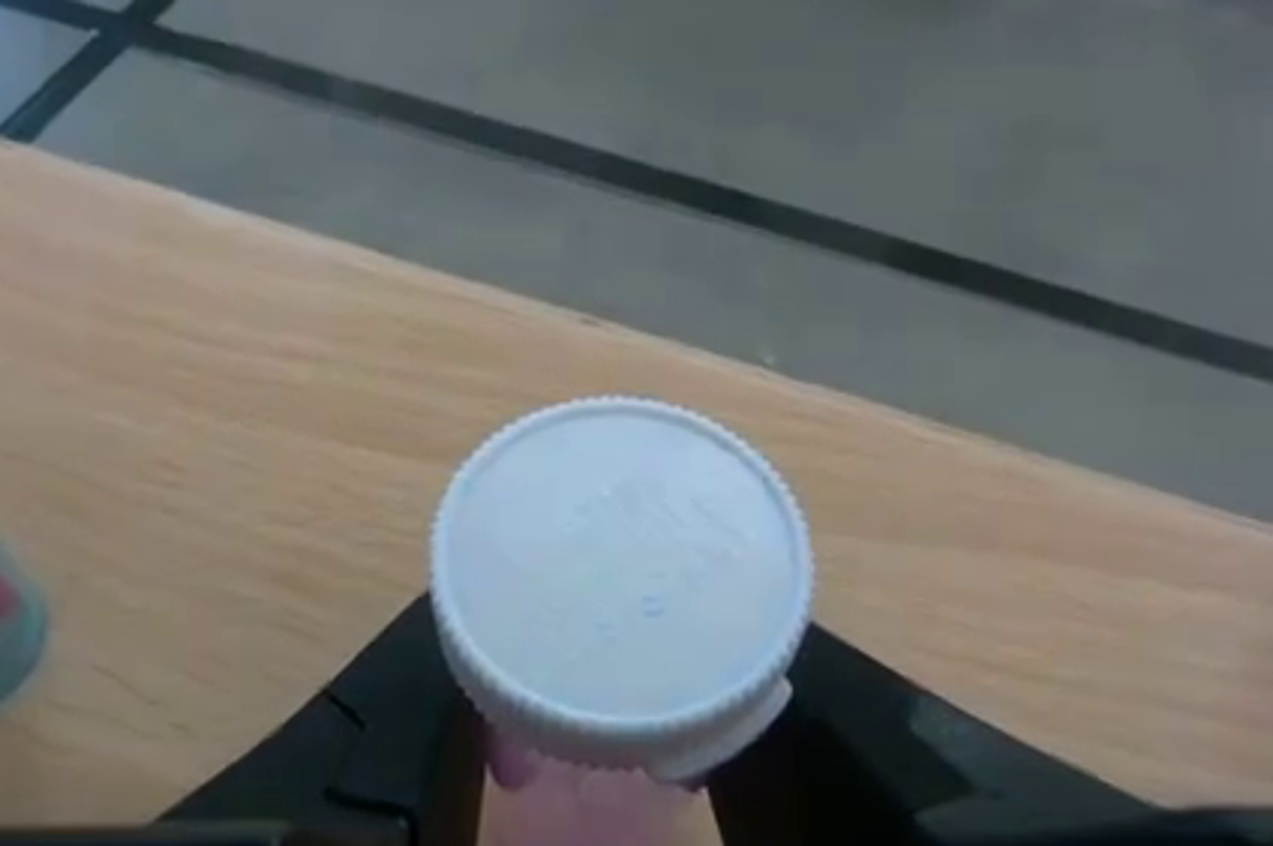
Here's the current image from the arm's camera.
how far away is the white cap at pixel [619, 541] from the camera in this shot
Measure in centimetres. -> 6.7 cm
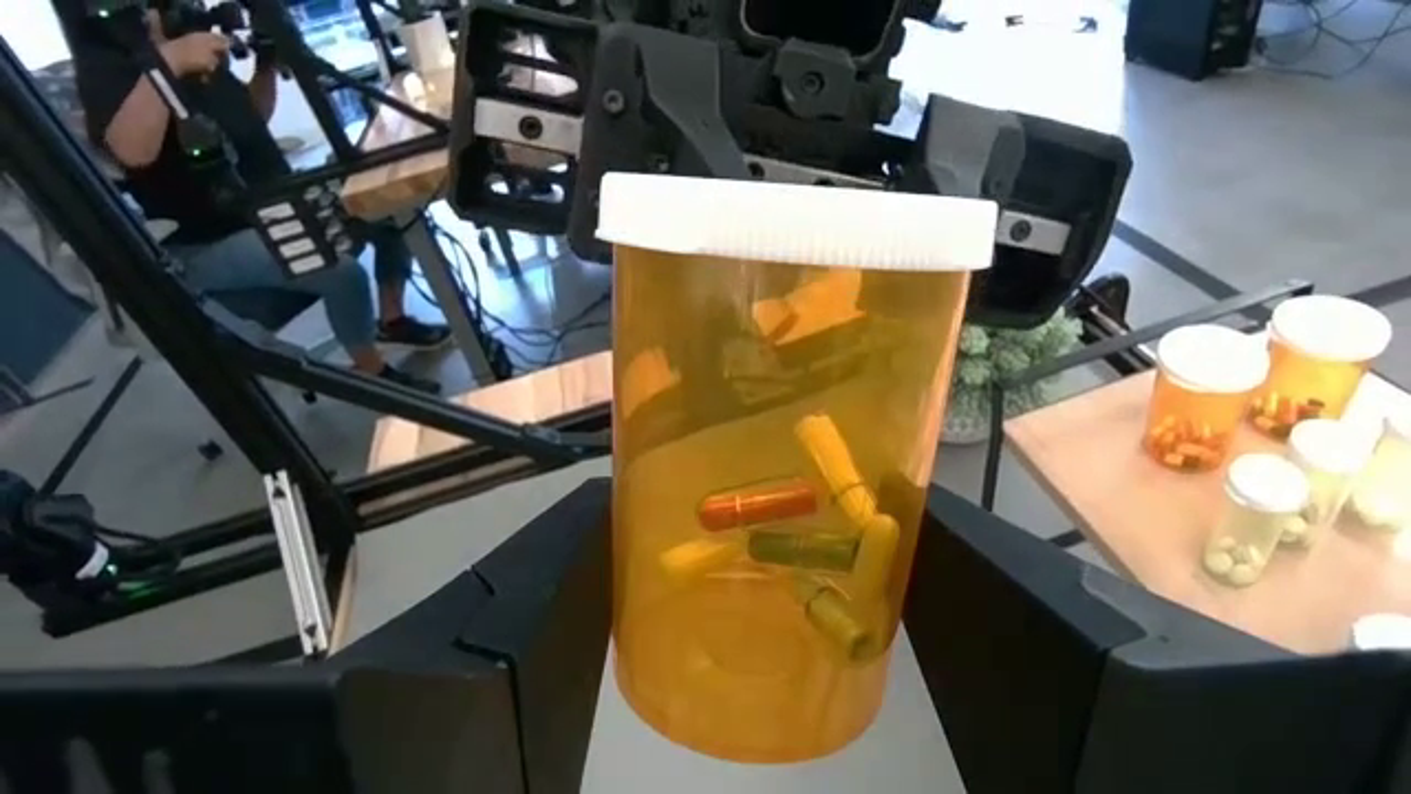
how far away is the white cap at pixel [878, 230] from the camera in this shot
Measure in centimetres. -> 7.1 cm
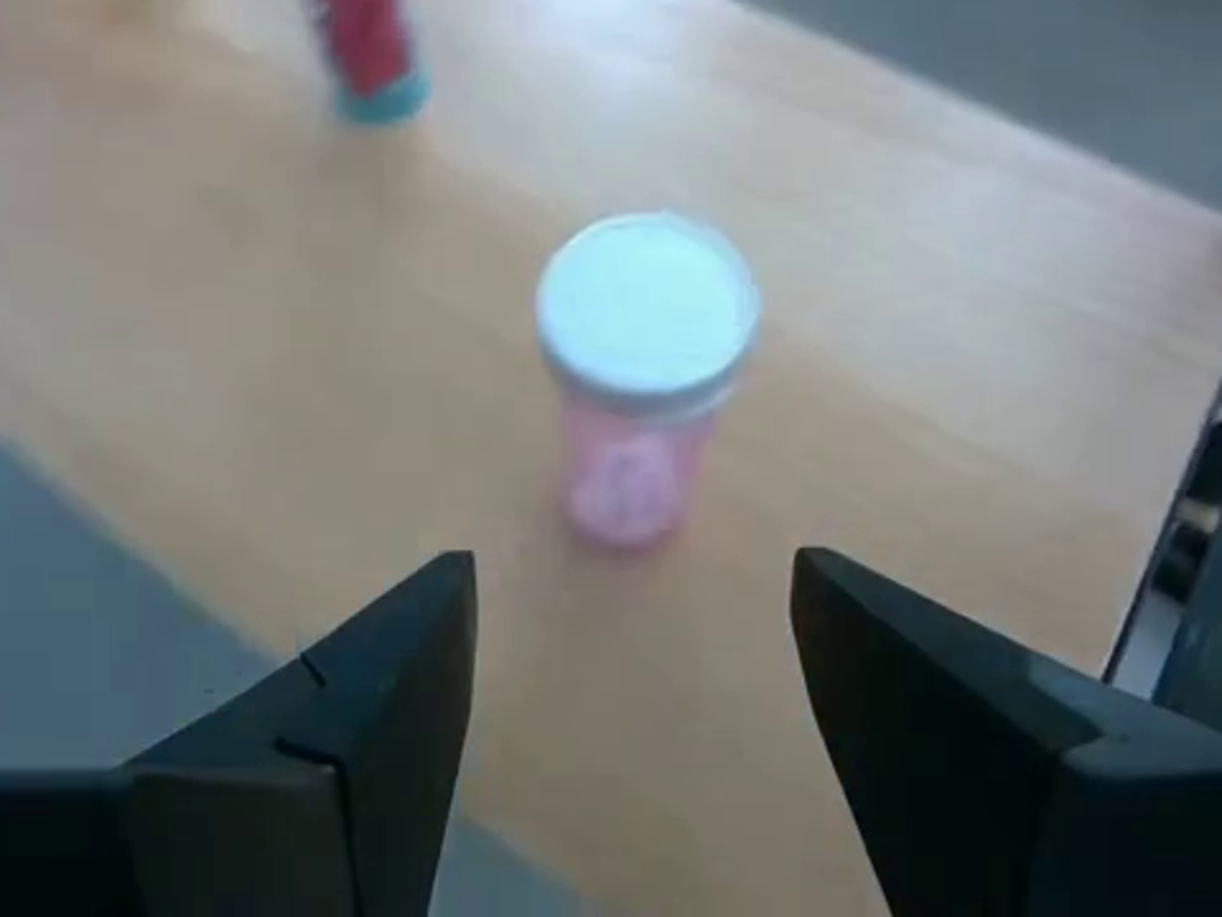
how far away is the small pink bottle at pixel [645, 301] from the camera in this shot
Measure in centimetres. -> 10.0 cm
